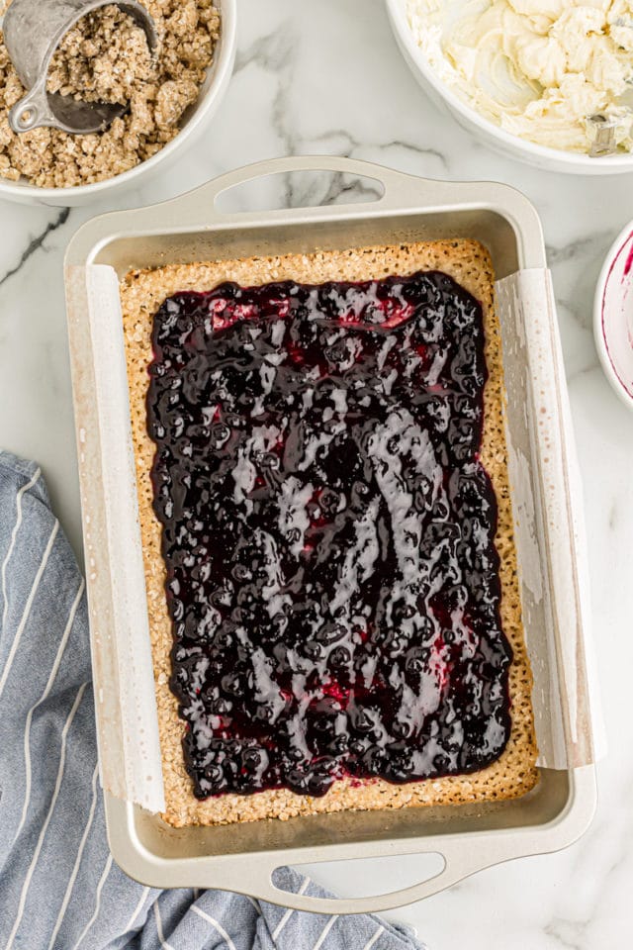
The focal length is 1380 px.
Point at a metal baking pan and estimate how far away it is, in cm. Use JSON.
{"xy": [310, 834], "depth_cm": 74.5}
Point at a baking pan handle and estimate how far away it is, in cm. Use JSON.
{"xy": [374, 902], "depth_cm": 69.7}
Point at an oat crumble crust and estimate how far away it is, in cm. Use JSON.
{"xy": [493, 458], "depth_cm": 74.6}
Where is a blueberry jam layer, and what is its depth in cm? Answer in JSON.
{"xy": [329, 533], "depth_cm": 73.9}
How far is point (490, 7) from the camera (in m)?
0.76
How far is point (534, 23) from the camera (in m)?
0.75
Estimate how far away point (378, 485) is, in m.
0.74
